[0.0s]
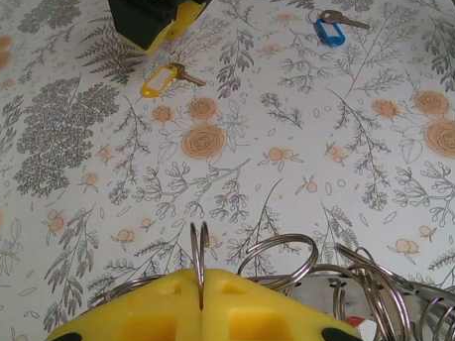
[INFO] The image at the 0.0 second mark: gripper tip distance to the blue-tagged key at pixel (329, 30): 38.2 centimeters
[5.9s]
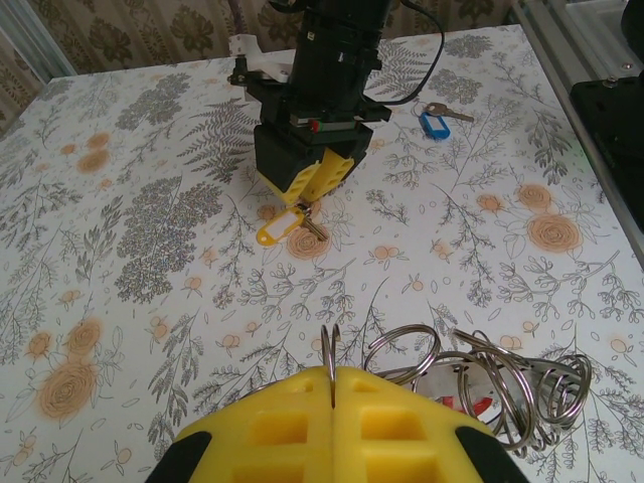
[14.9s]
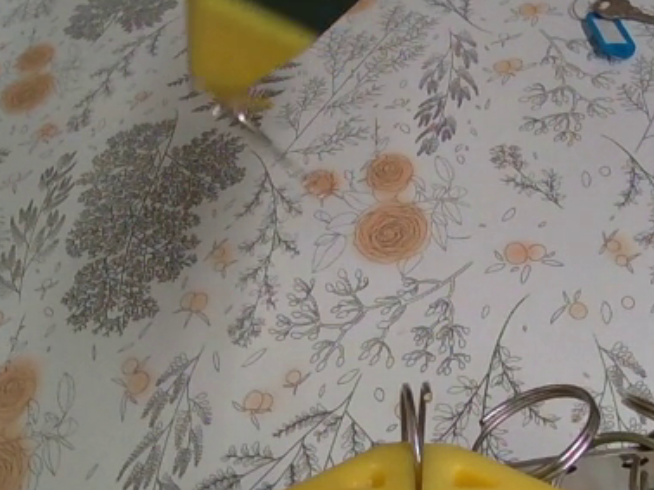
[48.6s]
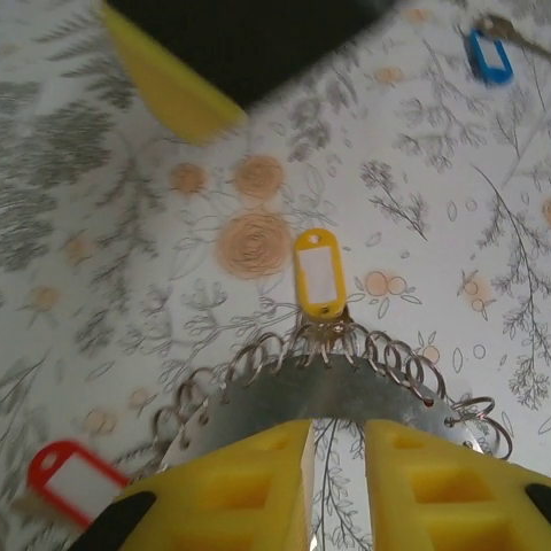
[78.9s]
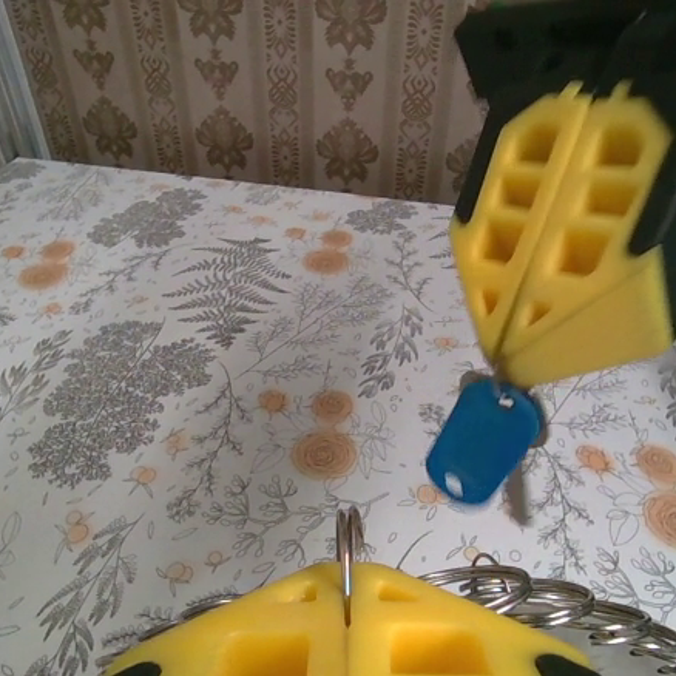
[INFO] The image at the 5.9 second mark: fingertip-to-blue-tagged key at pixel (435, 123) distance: 37.7 centimeters
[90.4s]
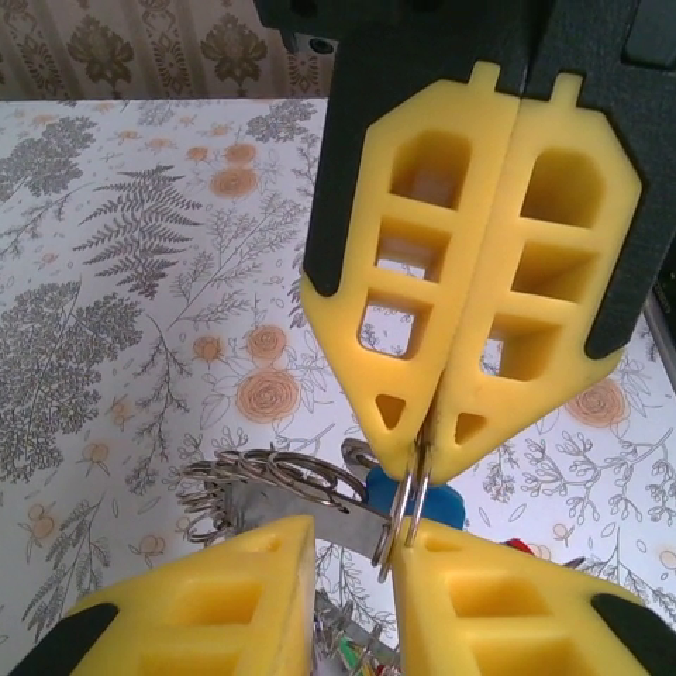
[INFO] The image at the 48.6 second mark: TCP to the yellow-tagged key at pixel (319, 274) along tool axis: 13.1 centimeters
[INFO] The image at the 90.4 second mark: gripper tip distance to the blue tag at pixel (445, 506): 2.7 centimeters
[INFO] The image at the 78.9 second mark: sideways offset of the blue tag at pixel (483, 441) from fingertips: 3.4 centimeters to the right
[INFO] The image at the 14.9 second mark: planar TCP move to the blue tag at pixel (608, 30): 12.3 centimeters to the right, then 0.1 centimeters up
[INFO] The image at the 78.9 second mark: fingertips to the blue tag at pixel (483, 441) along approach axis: 5.6 centimeters
